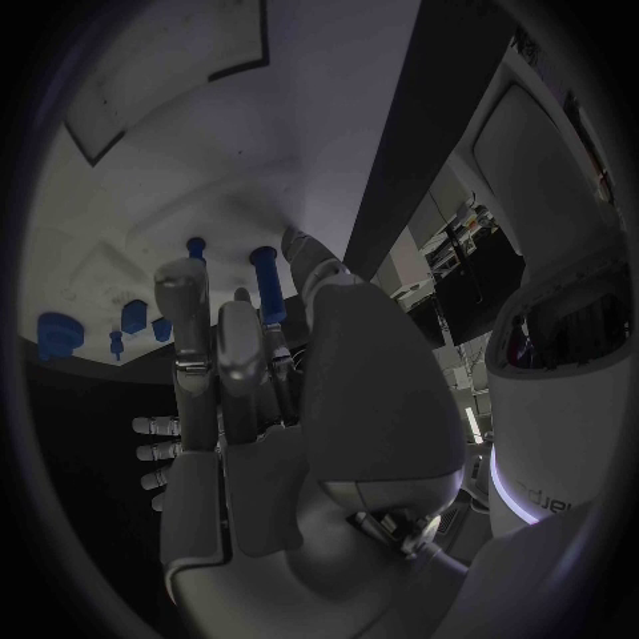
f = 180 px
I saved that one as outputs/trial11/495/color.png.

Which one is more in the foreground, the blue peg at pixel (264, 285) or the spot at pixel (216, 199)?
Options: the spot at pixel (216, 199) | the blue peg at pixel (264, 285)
the spot at pixel (216, 199)
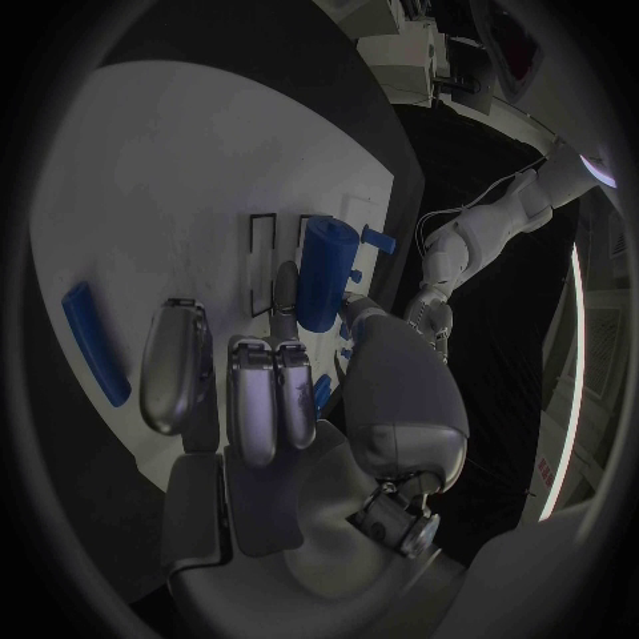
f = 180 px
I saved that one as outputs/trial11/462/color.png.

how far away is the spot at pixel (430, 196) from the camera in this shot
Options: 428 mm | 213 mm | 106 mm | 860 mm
860 mm
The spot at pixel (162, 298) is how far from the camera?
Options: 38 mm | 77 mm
77 mm
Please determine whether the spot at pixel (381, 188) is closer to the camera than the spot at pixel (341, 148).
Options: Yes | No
No
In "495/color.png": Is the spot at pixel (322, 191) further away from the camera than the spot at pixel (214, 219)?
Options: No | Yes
Yes
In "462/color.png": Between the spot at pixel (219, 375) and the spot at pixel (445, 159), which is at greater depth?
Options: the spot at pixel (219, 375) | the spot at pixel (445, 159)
the spot at pixel (445, 159)
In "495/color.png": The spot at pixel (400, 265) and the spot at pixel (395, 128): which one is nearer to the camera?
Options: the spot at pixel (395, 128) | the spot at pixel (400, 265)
the spot at pixel (395, 128)
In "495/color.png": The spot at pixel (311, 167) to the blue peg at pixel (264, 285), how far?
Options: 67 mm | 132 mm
67 mm
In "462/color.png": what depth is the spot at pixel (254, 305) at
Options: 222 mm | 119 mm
119 mm
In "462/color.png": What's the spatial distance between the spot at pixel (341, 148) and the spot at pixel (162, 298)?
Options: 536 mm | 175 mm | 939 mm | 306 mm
175 mm
